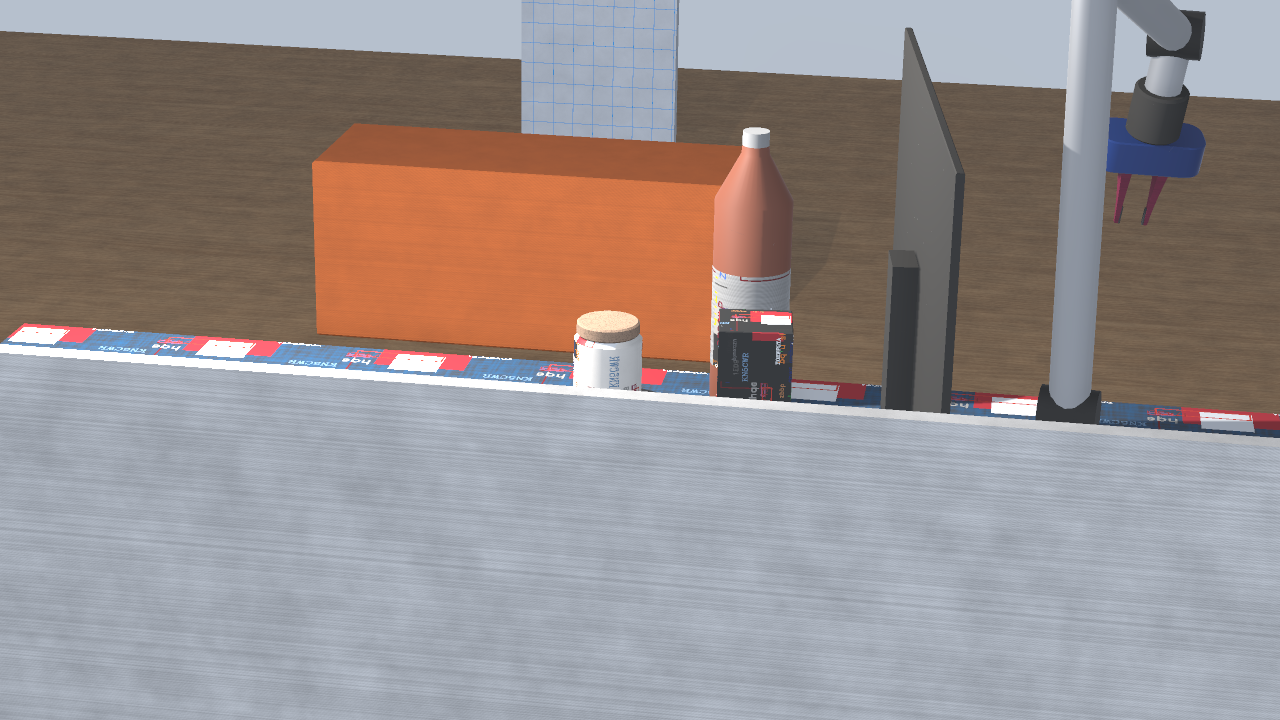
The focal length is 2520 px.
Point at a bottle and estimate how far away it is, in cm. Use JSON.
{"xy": [750, 238], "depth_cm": 277.7}
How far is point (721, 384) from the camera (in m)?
2.51
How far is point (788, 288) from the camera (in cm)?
282.6
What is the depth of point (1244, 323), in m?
5.13
